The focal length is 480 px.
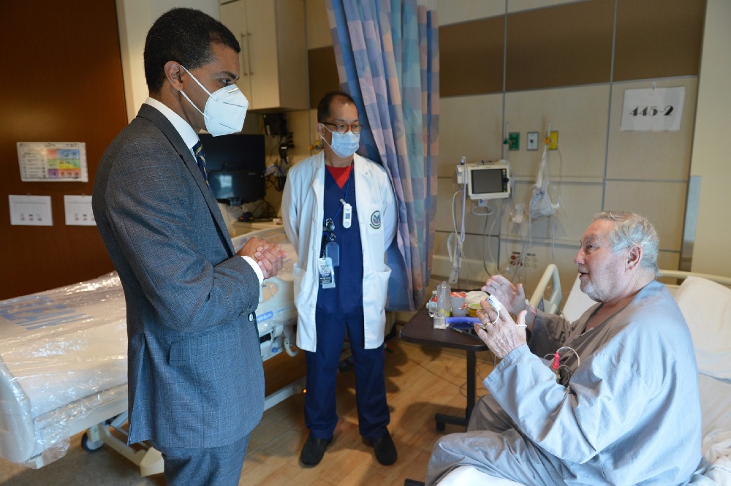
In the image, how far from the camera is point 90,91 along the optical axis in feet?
9.94

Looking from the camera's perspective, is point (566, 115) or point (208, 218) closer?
point (208, 218)

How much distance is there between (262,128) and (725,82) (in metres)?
3.31

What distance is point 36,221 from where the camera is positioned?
10.7 feet

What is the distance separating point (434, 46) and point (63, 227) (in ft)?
8.81

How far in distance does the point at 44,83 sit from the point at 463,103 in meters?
2.74

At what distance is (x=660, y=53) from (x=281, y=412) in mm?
2867

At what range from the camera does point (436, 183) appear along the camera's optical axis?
9.13ft

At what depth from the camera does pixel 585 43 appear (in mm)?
2789

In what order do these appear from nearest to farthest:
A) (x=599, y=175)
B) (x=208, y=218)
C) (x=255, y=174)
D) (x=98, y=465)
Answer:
(x=208, y=218)
(x=98, y=465)
(x=599, y=175)
(x=255, y=174)

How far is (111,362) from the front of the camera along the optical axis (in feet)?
5.86

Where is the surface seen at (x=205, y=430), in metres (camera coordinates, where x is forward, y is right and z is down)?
(1.16, -0.39, 0.45)

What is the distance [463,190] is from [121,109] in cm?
221

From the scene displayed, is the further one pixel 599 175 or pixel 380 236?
pixel 599 175

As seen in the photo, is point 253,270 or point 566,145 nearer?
point 253,270

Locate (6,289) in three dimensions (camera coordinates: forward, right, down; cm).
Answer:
(347, -260, 33)

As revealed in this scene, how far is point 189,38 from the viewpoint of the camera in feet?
3.55

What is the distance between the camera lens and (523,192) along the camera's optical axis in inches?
122

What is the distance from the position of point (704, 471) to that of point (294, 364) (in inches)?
96.9

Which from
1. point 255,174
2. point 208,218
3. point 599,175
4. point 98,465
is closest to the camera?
point 208,218

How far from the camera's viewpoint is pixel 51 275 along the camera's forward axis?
335 cm

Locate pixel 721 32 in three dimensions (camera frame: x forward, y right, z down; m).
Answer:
(2.40, 1.78, -1.05)

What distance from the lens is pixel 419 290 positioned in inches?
104
